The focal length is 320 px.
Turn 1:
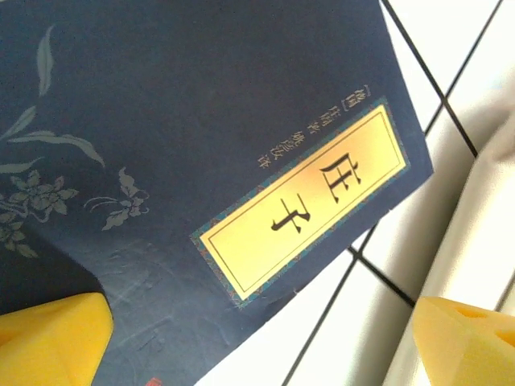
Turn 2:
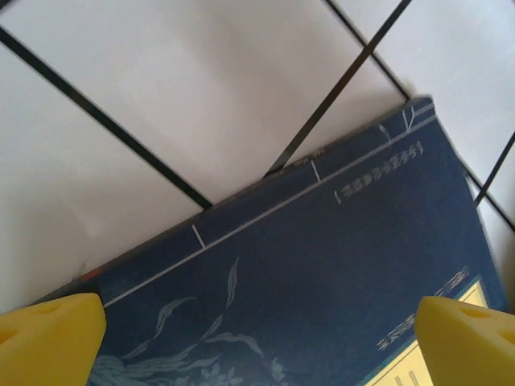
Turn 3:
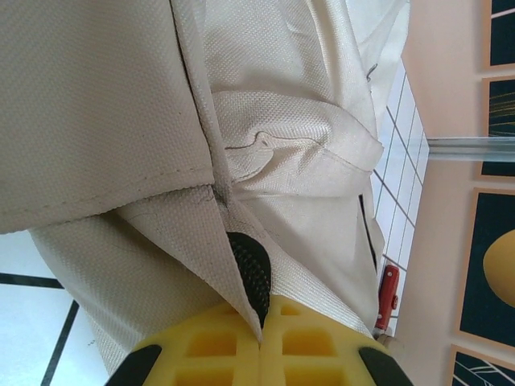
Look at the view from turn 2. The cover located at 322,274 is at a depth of 4.7 in.
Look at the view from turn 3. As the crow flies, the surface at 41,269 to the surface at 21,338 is 1.1 in.
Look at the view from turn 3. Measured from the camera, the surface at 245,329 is 2.8 in away.
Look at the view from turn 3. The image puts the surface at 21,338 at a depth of 5.1 in.
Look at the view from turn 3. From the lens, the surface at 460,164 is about 29.9 in away.
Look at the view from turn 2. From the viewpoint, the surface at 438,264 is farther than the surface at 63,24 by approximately 1.4 in.
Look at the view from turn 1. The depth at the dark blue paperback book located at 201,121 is 3.9 in.
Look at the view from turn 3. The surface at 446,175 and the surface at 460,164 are 1.5 in apart.
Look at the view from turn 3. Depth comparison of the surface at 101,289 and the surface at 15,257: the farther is the surface at 15,257.
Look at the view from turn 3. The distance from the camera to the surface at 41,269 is 5.2 in.
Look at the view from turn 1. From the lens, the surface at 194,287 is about 4.2 in away.
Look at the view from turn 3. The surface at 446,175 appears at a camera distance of 30.2 in.
